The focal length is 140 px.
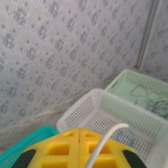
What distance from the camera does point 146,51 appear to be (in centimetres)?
87.3

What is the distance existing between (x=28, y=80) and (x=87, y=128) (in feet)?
1.037

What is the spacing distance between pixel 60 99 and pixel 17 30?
389 millimetres

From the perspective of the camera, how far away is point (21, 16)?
0.415 m

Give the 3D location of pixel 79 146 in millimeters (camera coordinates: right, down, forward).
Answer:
(-2, 30, 66)

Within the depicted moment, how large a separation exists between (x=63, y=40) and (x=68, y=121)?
12.58 inches

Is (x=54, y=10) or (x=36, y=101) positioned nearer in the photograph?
(x=54, y=10)

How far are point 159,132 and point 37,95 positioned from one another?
509 mm

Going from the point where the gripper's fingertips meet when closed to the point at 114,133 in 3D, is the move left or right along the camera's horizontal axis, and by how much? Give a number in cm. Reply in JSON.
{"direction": "right", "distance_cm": 12.6}

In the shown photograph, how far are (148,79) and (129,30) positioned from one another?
0.274 meters

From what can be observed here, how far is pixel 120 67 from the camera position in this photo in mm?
874

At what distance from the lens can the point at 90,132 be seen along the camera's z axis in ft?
0.274

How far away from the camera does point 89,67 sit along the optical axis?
0.712 meters

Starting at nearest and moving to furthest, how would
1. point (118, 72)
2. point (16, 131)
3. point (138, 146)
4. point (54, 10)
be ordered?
point (54, 10) < point (138, 146) < point (16, 131) < point (118, 72)

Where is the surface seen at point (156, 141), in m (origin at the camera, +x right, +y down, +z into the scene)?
(0.269, 0.214, 0.516)

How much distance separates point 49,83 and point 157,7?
2.185 feet

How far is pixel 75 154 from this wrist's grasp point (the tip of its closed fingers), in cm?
3.4

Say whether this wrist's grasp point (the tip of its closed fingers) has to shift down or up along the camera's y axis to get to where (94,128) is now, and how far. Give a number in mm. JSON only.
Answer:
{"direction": "down", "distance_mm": 151}

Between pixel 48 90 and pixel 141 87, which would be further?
pixel 141 87

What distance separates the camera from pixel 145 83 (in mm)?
724

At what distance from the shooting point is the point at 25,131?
57.7cm

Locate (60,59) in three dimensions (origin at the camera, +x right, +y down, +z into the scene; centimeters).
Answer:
(-10.1, -10.6, 58.1)

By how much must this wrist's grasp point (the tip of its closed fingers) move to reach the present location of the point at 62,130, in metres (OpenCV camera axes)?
(-0.070, 0.125, 0.378)

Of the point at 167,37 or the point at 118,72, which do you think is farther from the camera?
the point at 118,72

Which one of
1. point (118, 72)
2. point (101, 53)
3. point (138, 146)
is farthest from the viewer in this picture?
point (118, 72)

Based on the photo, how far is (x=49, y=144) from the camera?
0.068 meters

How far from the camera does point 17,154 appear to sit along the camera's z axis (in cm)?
42.8
